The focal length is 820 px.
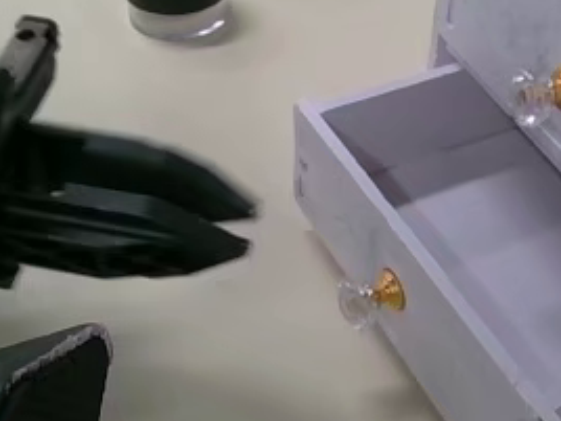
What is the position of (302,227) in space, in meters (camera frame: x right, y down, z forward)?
(0.009, 0.007, 0.331)

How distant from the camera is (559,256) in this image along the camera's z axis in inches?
11.53

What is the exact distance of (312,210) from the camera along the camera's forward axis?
1.017 ft

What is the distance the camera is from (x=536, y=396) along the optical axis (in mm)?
205

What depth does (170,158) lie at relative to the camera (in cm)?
24.5

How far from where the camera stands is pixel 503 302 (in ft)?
0.93

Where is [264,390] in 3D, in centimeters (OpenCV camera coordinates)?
(-0.5, 6.1, 27.6)

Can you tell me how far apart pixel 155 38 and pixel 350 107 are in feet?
0.55

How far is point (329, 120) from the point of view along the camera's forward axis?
1.002 ft

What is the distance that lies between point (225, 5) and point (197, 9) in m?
0.02

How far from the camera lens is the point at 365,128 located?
31.6 centimetres

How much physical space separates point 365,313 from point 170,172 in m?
0.09

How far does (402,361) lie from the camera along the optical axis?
283 millimetres

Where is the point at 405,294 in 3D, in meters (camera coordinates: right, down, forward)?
(0.040, 0.027, 0.257)

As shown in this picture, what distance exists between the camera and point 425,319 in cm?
24.7

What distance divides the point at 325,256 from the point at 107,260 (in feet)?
0.36

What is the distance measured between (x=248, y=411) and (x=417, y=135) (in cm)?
13.0

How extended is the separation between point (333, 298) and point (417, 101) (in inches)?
3.25
